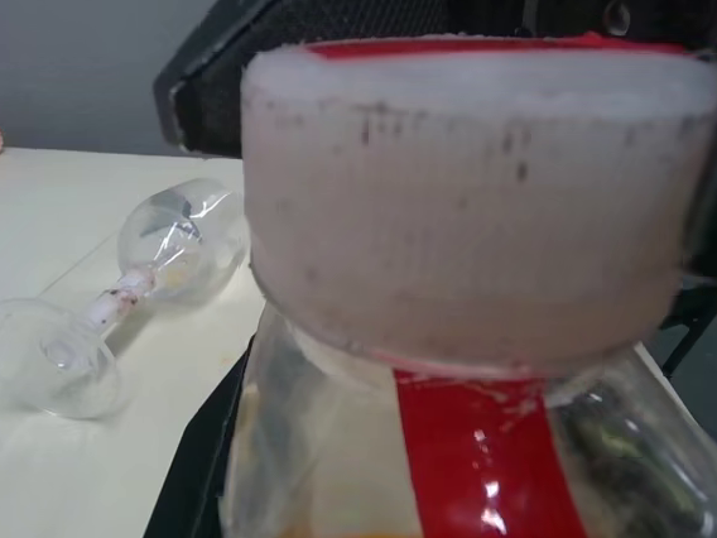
How far off is pixel x=56, y=315 from whoever took this picture? A rough figure will do.

Roughly 223 millimetres.

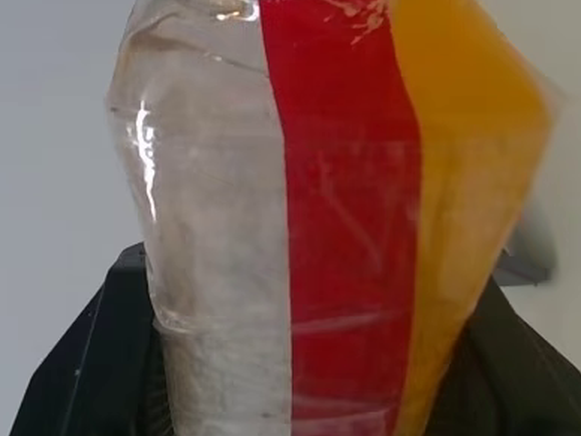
How far off is pixel x=141, y=301 from whoever took this picture? A rough figure will do.

Roughly 69 millimetres.

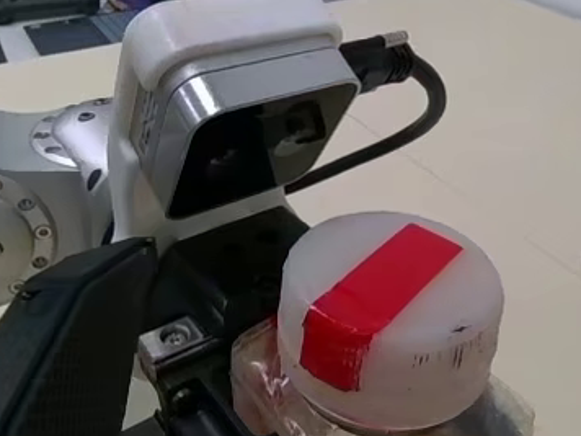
How far off is pixel x=376, y=409 from whoever took this picture? A rough figure will do.

Roughly 104 millimetres.

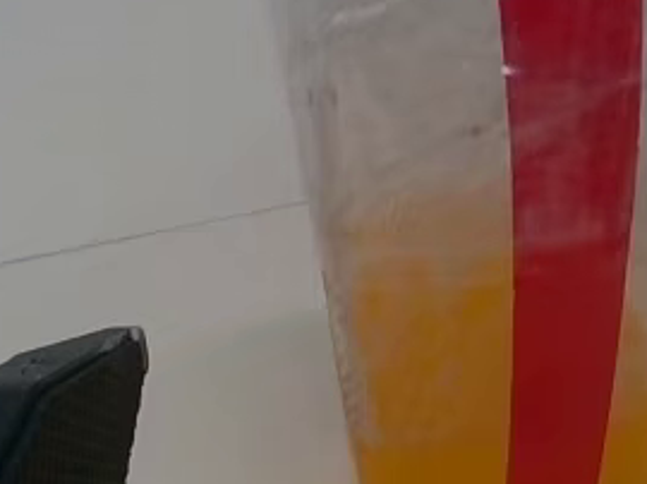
How far off is pixel x=581, y=315 from whoever took this picture? A rough figure will do.

Roughly 106 millimetres.

